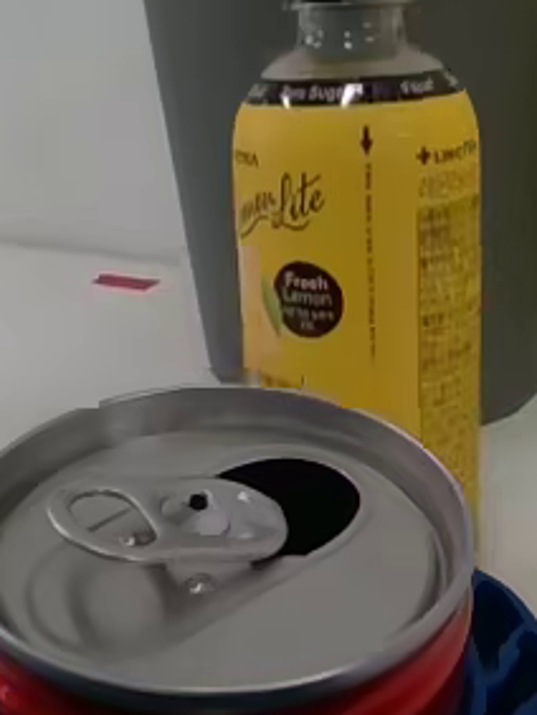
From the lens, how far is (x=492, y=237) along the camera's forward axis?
1.274 feet

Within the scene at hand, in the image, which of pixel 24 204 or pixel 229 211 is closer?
pixel 229 211

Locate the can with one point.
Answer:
(208,703)

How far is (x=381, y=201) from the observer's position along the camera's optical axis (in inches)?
9.12

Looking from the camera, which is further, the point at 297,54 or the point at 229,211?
the point at 229,211

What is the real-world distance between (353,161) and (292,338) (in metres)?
0.049

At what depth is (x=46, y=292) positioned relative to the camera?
621mm

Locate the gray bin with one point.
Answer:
(500, 46)

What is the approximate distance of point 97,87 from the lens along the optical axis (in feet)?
2.086

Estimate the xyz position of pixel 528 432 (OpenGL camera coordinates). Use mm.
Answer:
(108, -30, -426)

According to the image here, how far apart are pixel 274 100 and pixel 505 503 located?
0.653 feet

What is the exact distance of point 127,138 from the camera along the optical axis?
642mm

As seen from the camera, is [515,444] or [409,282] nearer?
[409,282]

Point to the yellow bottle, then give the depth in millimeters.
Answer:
[355, 257], 237 millimeters

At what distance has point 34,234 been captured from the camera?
0.714 m

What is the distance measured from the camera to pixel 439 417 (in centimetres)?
25.9

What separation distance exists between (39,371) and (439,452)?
298 mm

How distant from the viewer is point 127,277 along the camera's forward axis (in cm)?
64.4

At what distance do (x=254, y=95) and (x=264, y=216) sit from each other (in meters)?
0.031

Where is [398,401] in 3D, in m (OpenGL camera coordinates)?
(0.032, -0.010, -0.252)
